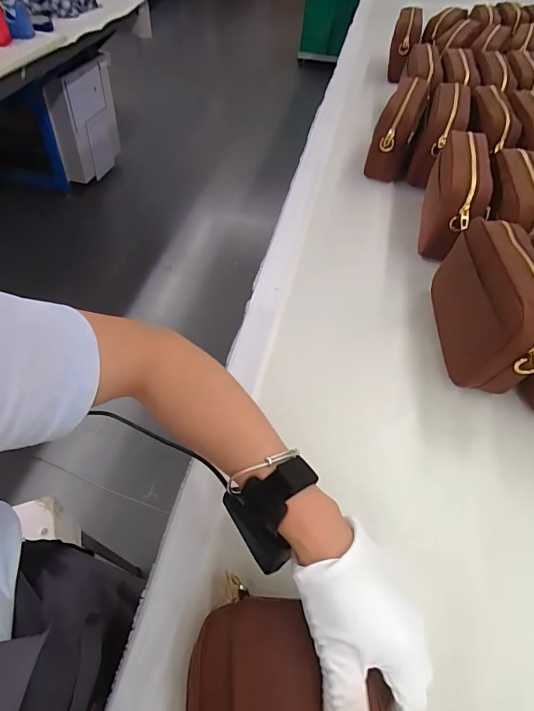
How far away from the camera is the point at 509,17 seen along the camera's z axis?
100.6 centimetres

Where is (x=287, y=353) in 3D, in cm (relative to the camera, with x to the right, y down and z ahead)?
(2.8, -0.2, 64.2)

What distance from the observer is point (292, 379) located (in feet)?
2.05

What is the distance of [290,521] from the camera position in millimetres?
288

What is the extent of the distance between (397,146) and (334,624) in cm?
72.5

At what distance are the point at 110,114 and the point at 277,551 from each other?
7.576 ft

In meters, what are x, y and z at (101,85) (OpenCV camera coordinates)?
(-0.760, -1.233, 1.827)

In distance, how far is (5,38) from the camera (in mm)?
1219

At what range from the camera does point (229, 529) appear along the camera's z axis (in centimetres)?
38.2

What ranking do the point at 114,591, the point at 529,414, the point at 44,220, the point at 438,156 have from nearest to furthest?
the point at 114,591, the point at 529,414, the point at 438,156, the point at 44,220

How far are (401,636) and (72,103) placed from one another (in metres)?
1.99

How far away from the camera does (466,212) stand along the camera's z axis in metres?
0.56

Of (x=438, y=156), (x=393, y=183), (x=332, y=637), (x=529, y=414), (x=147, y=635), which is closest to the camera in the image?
(x=332, y=637)

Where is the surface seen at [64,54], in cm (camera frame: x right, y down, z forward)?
(-65.7, -97.1, 128.1)

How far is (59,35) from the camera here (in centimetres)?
130.2

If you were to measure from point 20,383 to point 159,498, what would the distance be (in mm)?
1024

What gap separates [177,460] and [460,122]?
3.378 feet

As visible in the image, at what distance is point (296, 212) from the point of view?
73.4 centimetres

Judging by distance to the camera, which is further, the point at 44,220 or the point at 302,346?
the point at 44,220

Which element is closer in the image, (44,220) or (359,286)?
(359,286)

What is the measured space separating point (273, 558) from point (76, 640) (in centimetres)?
19.0

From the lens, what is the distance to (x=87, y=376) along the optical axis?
0.26m
